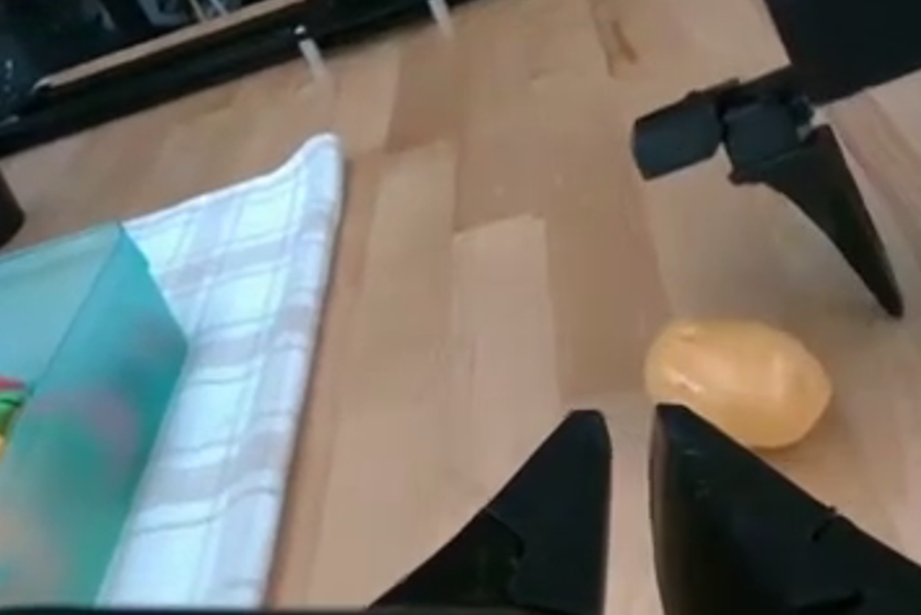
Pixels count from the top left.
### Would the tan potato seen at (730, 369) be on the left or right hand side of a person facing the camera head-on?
Left

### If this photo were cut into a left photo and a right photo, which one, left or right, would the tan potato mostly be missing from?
Left

